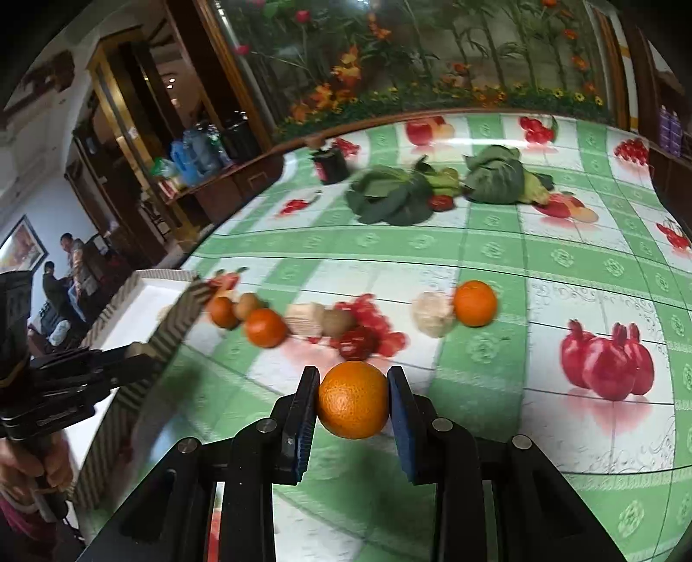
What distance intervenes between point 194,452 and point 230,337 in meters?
0.19

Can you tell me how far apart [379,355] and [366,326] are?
0.091ft

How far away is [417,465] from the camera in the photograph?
64 mm

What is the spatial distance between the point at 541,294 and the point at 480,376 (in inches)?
3.37

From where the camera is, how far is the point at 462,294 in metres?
0.16

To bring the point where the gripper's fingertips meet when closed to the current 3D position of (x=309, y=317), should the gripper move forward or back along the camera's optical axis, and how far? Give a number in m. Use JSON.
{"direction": "forward", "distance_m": 0.059}

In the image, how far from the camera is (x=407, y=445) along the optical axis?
0.07m

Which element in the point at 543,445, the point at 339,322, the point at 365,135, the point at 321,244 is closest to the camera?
the point at 543,445

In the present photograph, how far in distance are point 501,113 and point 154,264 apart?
3926mm

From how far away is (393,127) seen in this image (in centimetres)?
40.5

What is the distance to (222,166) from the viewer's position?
134.8cm

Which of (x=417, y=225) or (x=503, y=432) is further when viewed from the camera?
(x=417, y=225)

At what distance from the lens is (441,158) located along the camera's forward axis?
0.38 metres

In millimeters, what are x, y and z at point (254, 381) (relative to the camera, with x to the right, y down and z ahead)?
(-73, 57, 193)

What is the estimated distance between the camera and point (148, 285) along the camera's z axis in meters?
0.38

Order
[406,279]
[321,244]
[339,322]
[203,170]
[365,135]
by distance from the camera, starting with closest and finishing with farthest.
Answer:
[339,322], [406,279], [321,244], [365,135], [203,170]

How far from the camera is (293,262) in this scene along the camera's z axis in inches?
11.30

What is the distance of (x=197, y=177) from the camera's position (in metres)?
1.33

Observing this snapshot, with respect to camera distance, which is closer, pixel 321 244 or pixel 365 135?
pixel 321 244

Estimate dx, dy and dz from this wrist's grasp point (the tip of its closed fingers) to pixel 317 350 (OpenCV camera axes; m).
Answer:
(-0.024, -0.005, 0.065)

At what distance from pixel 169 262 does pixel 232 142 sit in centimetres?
232.2

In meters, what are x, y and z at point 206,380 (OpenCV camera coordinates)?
(-0.126, 0.065, 0.209)

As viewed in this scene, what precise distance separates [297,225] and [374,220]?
0.12 m

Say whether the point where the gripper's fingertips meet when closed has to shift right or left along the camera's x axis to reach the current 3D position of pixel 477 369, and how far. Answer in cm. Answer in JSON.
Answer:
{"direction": "right", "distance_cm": 7.7}

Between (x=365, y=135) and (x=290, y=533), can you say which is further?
(x=365, y=135)

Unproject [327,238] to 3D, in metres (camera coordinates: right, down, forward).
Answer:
(-0.024, -0.080, 0.300)

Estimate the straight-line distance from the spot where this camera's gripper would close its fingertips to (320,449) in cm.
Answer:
5.3
